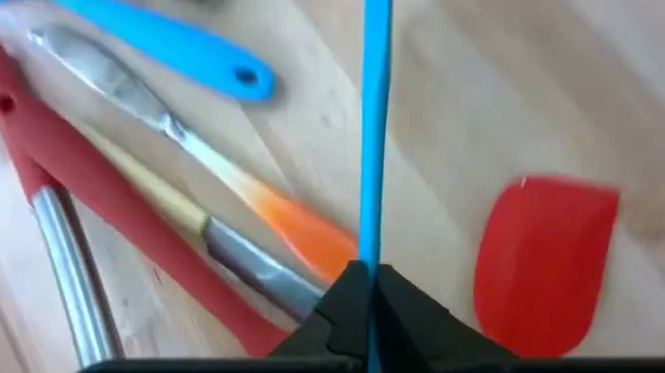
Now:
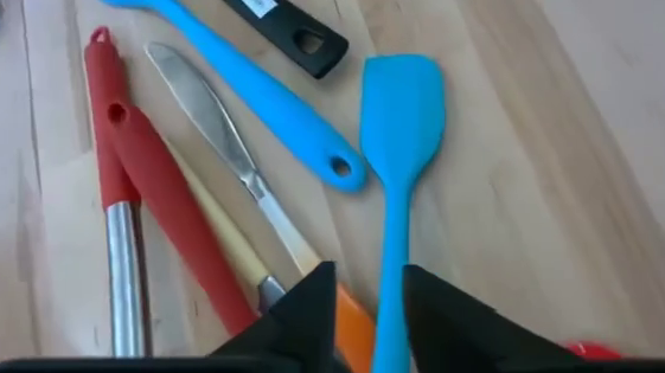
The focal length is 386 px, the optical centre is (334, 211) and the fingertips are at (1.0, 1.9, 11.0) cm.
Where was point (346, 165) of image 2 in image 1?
[253, 73]
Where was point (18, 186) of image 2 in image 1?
out of view
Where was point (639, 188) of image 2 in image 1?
out of view
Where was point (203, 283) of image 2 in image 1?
[147, 251]
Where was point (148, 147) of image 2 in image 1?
[50, 129]
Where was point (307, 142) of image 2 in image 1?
[209, 66]
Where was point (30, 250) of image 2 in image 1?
out of view
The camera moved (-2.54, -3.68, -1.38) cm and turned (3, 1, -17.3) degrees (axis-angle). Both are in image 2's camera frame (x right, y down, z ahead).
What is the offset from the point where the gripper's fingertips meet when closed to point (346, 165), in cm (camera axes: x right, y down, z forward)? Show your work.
In image 1: (253, 73)
Lens distortion: small
Corrected for the turn = (253, 73) rotated by (-3, -1, 17.3) degrees = (289, 76)
Disparity in y = 76 - 165 = -89 px
Pixels from centre = 76 - 211 = -135 px
Depth = (focal length * move down - pixels from centre * move ahead) / disparity = (386 * (-3.68) - (-135) * (-1.38)) / (-89) = (-1420.48 - 186.3) / (-89) = -1606.78 / (-89) = 18.1 cm
Right of the camera = (x - centre x) * depth / focal length = (346 - 334) * 18.1 / 386 = 0.6 cm
Down from the camera = (y - centre y) * depth / focal length = (165 - 211) * 18.1 / 386 = -2.2 cm
Offset = (right, down, depth) - fingertips = (0.6, -2.2, 18.1) - (1.0, 1.9, 11.0) = (-0.4, -4.1, 7.1) cm
Between the fingers? no
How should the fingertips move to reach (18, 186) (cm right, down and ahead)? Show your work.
In image 1: out of view, so can't triangulate
Estimated depth: about 24.5 cm
Right of the camera: about -20.4 cm
Down from the camera: about -1.6 cm
Offset = (right, down, depth) - fingertips = (-20.4, -1.6, 24.5) - (1.0, 1.9, 11.0) = (-21.4, -3.5, 13.5) cm
Between the fingers? no
